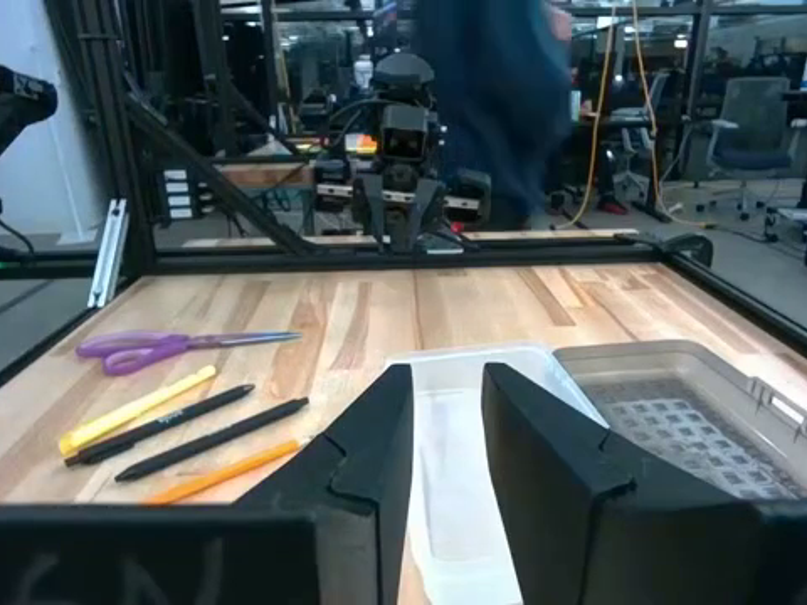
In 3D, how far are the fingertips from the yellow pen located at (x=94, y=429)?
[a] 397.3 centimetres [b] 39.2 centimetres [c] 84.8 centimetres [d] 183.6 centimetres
[b]
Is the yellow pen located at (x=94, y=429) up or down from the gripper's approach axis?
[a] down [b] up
[a]
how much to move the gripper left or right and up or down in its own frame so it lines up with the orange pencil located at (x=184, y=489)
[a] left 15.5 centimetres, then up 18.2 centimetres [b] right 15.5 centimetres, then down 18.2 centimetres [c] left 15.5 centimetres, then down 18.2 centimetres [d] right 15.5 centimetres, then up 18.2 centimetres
[c]
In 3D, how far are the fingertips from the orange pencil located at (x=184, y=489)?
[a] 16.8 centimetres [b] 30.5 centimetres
[b]
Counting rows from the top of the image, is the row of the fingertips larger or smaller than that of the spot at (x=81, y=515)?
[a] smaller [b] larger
[a]
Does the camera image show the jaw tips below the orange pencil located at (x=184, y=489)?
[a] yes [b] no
[b]
